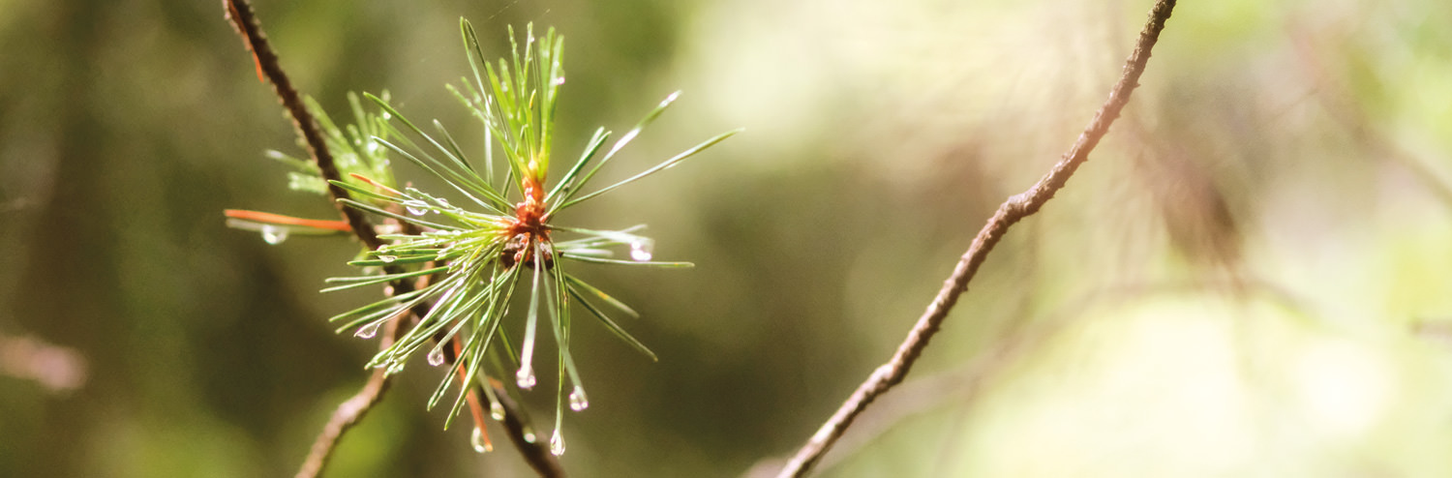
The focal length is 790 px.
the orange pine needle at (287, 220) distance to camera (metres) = 0.133
